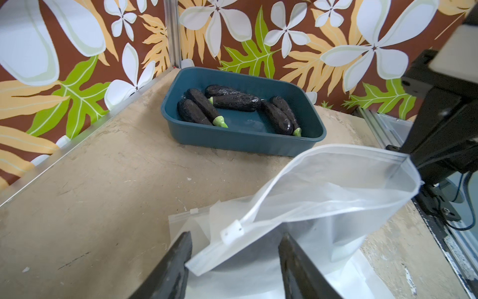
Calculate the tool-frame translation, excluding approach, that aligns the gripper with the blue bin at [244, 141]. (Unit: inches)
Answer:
right 0.6 in and down 2.3 in
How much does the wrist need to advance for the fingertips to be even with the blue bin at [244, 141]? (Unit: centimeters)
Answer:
24.9 cm
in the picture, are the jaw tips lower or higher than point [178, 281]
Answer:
higher
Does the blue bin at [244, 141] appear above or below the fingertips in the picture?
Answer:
above
